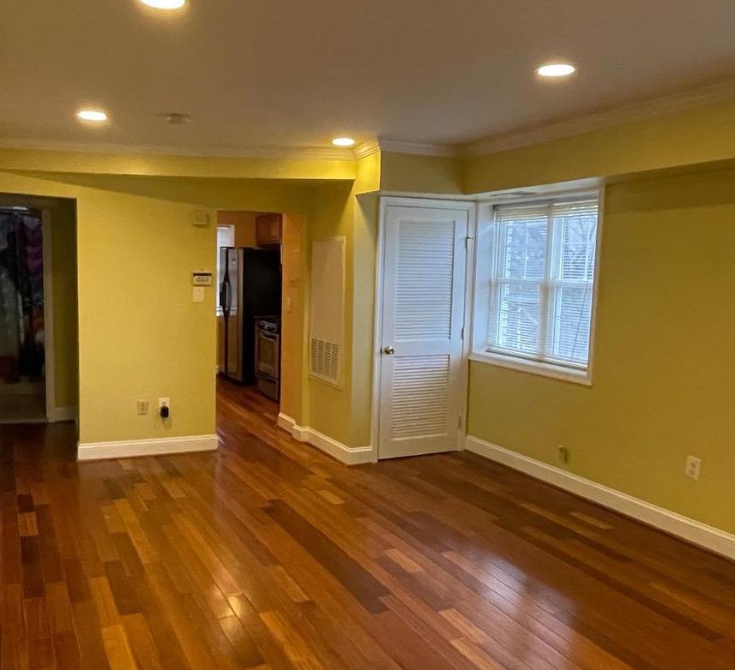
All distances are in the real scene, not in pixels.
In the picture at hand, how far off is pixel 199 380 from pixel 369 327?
1474mm

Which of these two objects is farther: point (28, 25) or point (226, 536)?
point (226, 536)

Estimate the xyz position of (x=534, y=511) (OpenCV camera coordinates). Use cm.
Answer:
(104, 109, 450)

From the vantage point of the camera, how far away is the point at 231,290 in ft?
30.5

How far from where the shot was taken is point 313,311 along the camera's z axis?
6.31m

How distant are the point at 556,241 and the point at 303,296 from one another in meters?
2.32

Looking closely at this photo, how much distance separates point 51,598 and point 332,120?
283 centimetres

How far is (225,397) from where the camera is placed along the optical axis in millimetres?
8522

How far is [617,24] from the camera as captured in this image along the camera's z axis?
2.51 metres

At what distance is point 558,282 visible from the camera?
5123 mm

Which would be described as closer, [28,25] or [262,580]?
[28,25]

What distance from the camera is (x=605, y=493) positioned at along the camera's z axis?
14.8 feet

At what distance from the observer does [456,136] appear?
4.94 m

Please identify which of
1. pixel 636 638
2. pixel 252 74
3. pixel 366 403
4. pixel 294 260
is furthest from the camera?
pixel 294 260

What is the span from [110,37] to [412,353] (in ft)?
10.6

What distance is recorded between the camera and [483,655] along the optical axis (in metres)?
2.81

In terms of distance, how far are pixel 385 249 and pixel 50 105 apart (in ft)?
7.27

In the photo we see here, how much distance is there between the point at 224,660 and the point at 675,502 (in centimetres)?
254

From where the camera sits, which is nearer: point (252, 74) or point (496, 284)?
point (252, 74)

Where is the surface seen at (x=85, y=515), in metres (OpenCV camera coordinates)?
(-1.59, 1.05, 4.63)

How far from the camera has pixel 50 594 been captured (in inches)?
139

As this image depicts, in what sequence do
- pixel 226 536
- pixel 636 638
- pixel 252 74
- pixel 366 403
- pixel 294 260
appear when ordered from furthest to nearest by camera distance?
1. pixel 294 260
2. pixel 366 403
3. pixel 226 536
4. pixel 252 74
5. pixel 636 638

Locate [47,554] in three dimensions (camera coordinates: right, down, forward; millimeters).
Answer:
(-1558, 1103, 4020)
